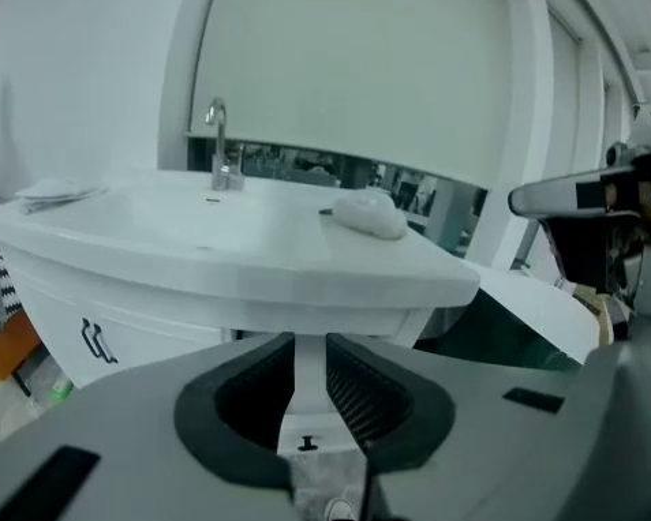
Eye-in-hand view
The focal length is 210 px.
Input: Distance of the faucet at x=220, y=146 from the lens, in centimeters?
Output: 48.2 cm, roughly.
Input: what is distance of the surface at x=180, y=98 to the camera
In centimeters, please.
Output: About 51.5 cm.
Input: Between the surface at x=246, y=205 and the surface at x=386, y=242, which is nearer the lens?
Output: That's the surface at x=386, y=242.
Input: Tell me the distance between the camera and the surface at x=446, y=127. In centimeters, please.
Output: 74.7 cm, roughly.
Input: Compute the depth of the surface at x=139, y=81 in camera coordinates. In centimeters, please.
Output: Somewhere near 36.3 cm.
